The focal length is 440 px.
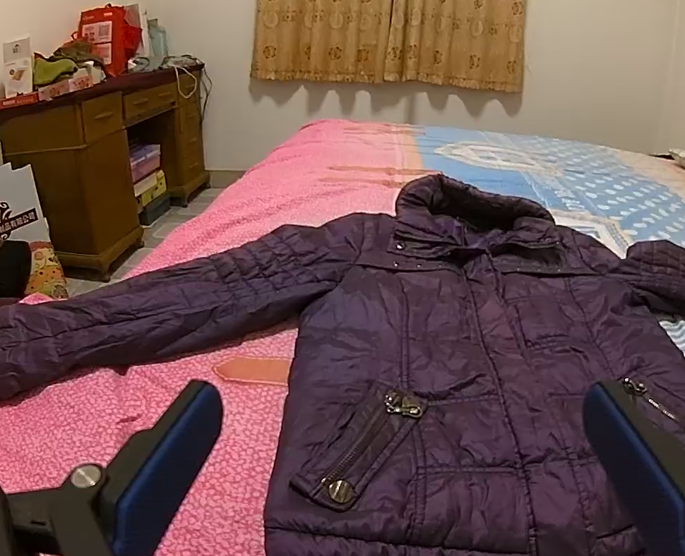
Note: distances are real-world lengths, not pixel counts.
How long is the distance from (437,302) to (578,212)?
50.4 cm

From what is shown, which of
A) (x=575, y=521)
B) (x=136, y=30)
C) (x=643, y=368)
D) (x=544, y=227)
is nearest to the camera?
(x=575, y=521)

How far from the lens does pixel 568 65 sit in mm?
1921

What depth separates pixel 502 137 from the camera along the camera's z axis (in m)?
1.381

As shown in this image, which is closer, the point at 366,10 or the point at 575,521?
the point at 575,521

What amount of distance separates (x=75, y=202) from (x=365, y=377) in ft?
5.272

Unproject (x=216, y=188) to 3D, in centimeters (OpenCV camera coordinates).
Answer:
(-79.3, -54.7, 256.3)

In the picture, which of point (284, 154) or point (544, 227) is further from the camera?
point (284, 154)

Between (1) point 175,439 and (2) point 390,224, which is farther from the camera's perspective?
(2) point 390,224

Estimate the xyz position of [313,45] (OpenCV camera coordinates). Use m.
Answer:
(-0.182, -1.226, 2.051)

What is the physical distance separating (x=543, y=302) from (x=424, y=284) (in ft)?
0.461

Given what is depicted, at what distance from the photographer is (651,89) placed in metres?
1.857

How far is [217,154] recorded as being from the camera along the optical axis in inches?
98.02

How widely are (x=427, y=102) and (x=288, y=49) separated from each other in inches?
32.18

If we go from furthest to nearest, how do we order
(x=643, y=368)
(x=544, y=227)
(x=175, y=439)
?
(x=544, y=227), (x=643, y=368), (x=175, y=439)

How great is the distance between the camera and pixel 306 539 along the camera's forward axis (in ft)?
0.753

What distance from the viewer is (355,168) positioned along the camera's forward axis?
3.246 ft

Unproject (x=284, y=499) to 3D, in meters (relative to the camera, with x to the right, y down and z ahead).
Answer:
(-0.042, 0.146, 0.257)

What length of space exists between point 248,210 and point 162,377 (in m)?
0.397

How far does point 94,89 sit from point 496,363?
5.457 feet

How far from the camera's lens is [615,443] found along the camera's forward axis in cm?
7.9

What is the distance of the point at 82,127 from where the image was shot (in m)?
1.330

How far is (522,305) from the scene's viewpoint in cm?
45.5
